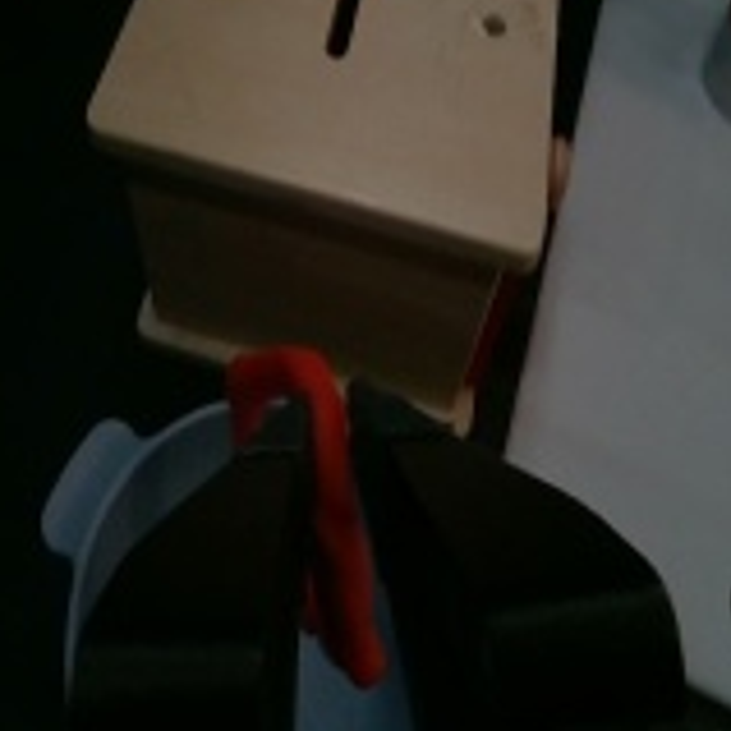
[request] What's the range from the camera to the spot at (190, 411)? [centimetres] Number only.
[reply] 29
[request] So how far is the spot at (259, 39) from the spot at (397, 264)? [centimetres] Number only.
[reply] 7
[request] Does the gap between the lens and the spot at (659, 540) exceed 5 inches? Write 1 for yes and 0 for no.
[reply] 1
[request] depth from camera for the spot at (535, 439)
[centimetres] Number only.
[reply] 30
